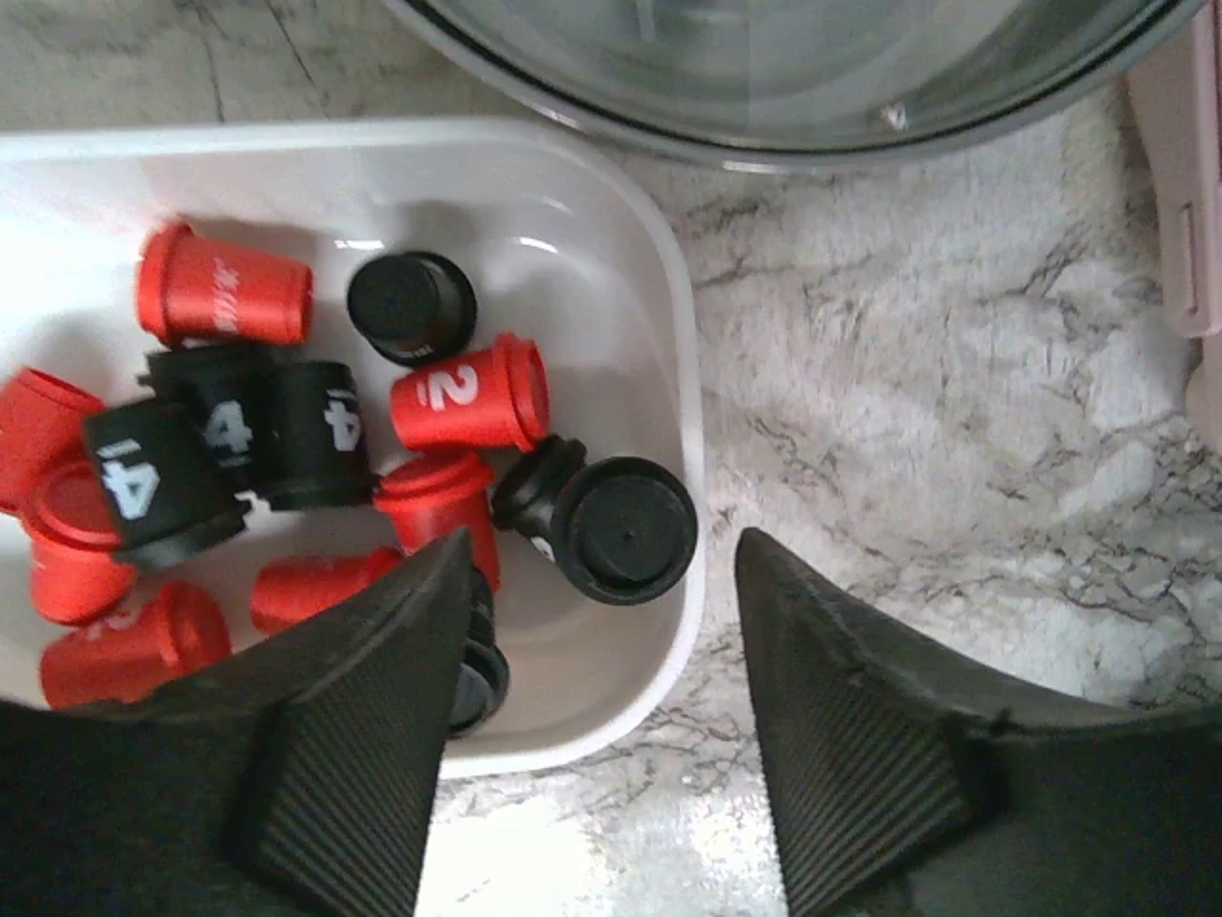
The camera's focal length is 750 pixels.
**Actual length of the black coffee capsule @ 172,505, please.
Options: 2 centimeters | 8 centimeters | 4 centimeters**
4 centimeters

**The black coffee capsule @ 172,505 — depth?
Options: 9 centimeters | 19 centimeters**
19 centimeters

